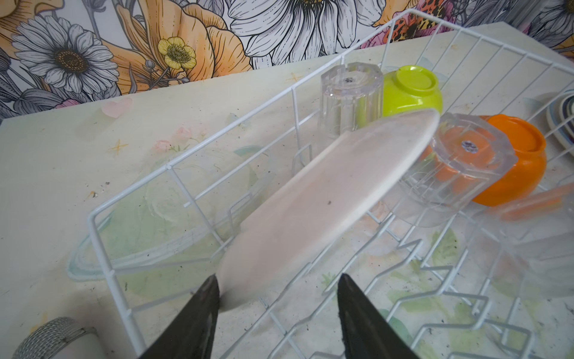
Dragging the lime-green bowl located at x=411, y=91 to the left in the image: away from the centre or toward the centre?
toward the centre
Measured horizontally, which side edge of the photo is a longer distance from the orange bowl located at x=519, y=182: left or right?
left
